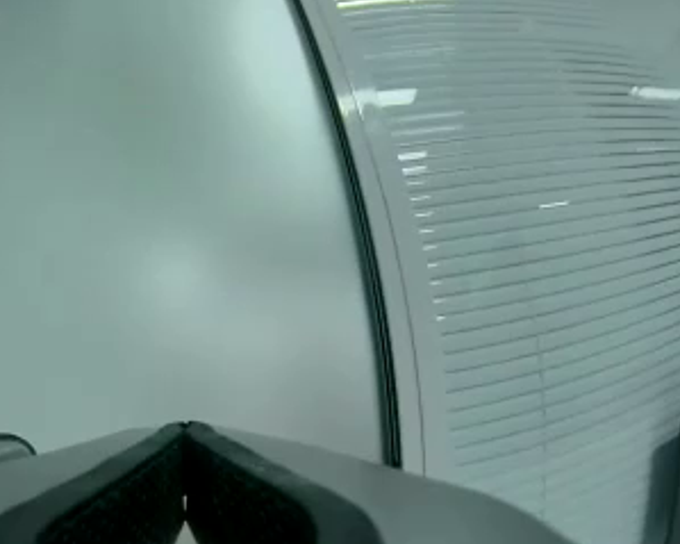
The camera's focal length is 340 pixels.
Along the viewing direction, how far away is the spot at (x=280, y=53)?

47.9 cm

Depth reading at the spot at (x=180, y=119)?

43.7 cm

Guess how far the spot at (x=490, y=130) is from the lens.

49.8 cm

Give the 3D distance separating the spot at (x=280, y=53) and the spot at (x=253, y=17).

10.0 cm

What's the z-distance of the spot at (x=492, y=278) from the camera?

45.7 cm

What is the depth value of the spot at (x=3, y=62)?

40.1 cm

depth from camera for the spot at (x=253, y=17)

48.7 cm

